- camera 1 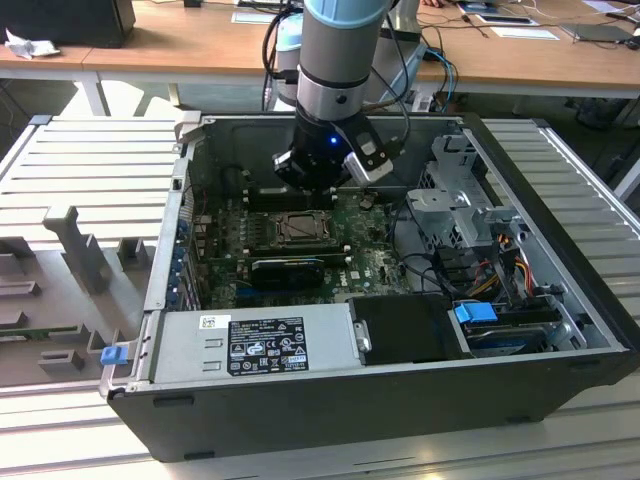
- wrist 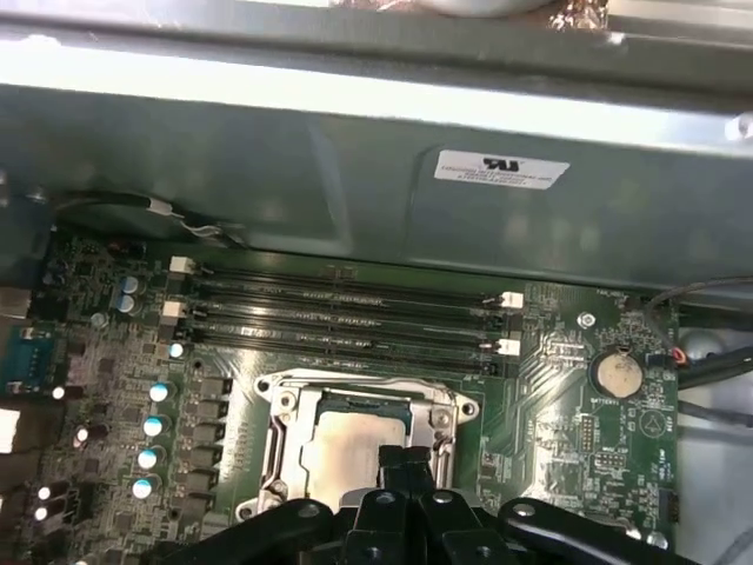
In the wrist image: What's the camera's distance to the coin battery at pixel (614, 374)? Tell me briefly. I'd estimate 20.9 cm.
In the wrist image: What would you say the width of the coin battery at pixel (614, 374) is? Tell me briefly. 2.4 cm wide.
